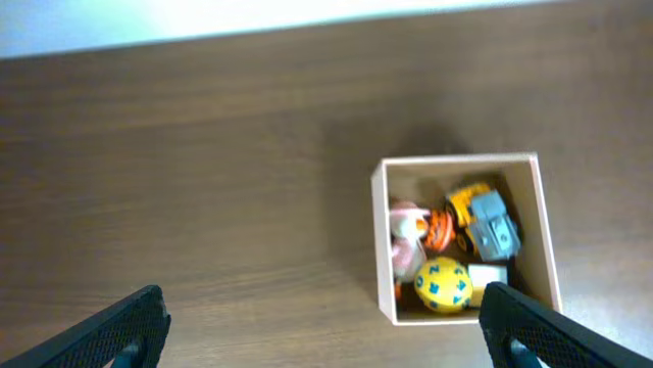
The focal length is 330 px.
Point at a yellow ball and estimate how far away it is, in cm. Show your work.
Position in the image: (443, 282)
Edges: (419, 295), (468, 276)
Span in pixels = sqrt((468 - 419)^2 + (295 - 276)^2) = 53 px
True span ≈ 6.2 cm
Distance from the camera = focal length * true span / span in pixels = 330 * 6.2 / 53 = 38.6 cm
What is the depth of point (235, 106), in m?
0.529
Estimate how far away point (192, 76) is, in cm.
54.2
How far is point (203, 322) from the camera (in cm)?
46.2
